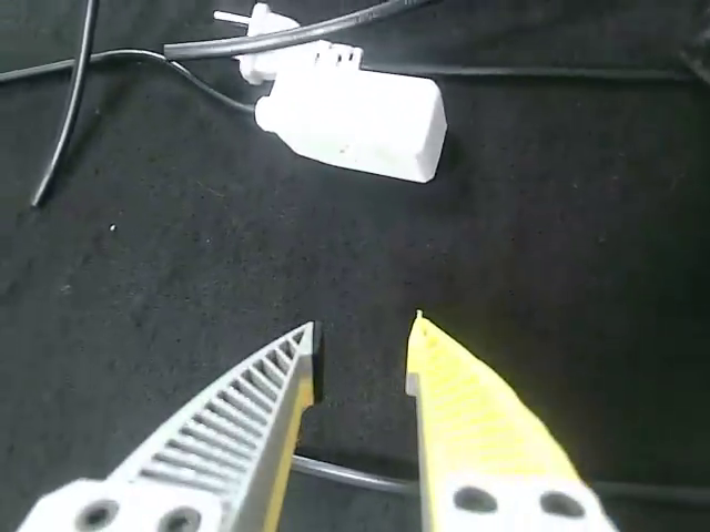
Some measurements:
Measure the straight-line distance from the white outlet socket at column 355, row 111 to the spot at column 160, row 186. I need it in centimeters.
11.4 centimeters.
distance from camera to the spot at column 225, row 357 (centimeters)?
22.2 centimeters.
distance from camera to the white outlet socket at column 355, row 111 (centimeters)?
18.3 centimeters.
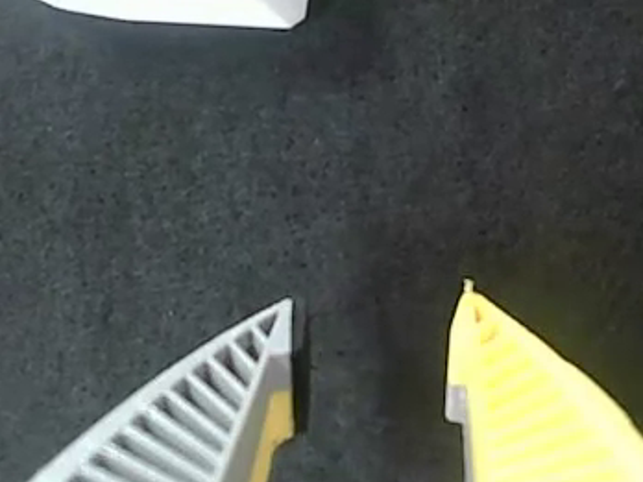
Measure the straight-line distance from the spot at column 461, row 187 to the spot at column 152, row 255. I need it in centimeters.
7.3 centimeters.
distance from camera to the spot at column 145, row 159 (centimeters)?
19.6 centimeters.
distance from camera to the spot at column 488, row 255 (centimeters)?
16.9 centimeters.
